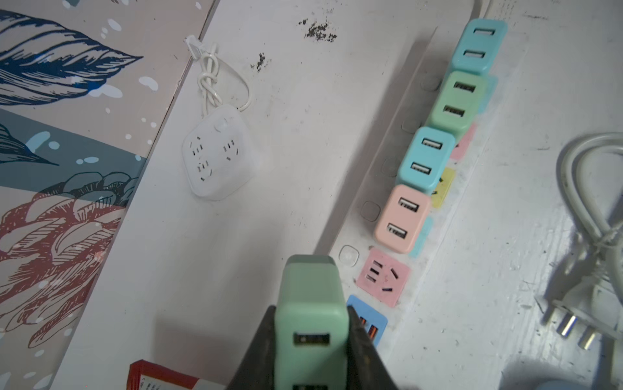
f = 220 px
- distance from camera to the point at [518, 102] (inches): 8.0
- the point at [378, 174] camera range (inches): 8.0
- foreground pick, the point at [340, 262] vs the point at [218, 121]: point at [340, 262]
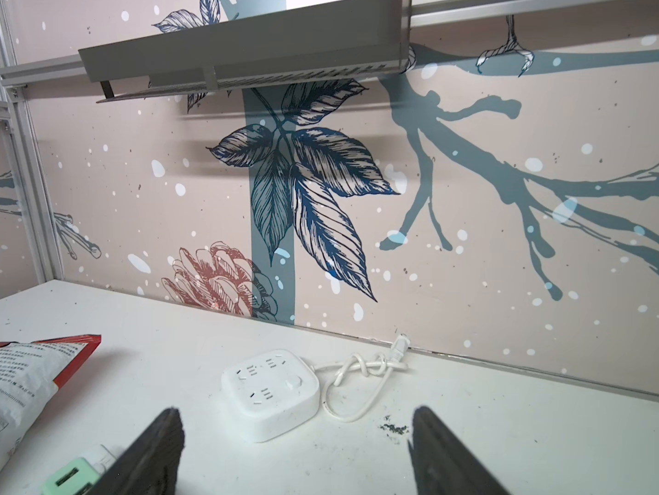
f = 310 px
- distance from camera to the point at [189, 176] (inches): 21.9
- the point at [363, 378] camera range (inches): 16.1
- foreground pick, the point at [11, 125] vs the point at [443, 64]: point at [443, 64]
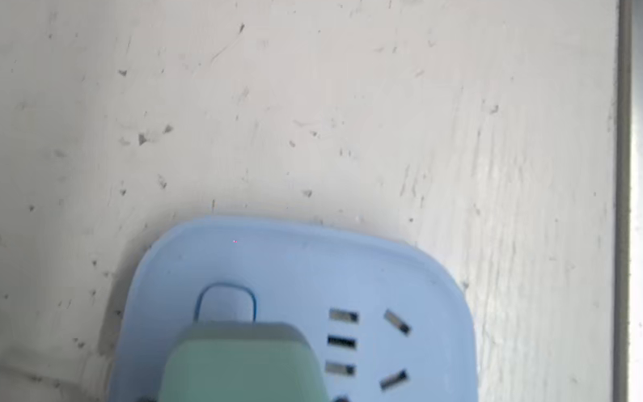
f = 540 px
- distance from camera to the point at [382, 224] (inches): 7.6
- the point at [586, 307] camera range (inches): 7.7
